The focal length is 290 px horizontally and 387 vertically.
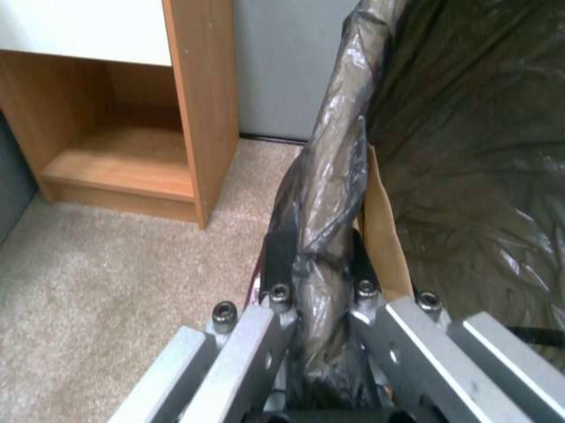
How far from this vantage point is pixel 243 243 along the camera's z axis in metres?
0.632

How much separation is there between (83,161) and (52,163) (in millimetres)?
62

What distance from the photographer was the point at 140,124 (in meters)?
0.784

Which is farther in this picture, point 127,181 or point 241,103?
point 241,103

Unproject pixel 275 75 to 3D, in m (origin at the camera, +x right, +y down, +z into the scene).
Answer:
(-0.019, -0.274, 0.761)

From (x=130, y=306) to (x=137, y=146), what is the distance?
1.079 ft

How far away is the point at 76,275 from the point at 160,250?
0.156 m

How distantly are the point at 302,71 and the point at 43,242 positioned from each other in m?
0.648

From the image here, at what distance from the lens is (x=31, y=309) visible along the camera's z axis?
1.671 ft

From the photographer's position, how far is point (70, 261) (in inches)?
22.63

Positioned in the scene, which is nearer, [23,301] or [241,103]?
[23,301]

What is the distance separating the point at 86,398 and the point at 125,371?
55mm

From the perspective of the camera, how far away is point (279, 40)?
28.06 inches

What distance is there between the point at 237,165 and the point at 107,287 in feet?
1.250

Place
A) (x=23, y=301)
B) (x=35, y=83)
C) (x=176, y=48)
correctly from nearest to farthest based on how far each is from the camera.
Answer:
(x=176, y=48)
(x=23, y=301)
(x=35, y=83)

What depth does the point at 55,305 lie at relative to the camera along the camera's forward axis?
20.32 inches

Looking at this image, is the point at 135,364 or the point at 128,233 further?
the point at 128,233

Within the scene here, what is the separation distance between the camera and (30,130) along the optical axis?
1.982 ft

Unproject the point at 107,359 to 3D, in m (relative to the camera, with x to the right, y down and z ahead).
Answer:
(-0.283, 0.175, 0.468)

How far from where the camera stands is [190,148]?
543 mm

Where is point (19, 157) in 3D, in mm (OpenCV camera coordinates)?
(-561, -93, 615)

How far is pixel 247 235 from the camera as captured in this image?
0.647m

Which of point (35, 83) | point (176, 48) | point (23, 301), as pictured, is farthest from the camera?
point (35, 83)
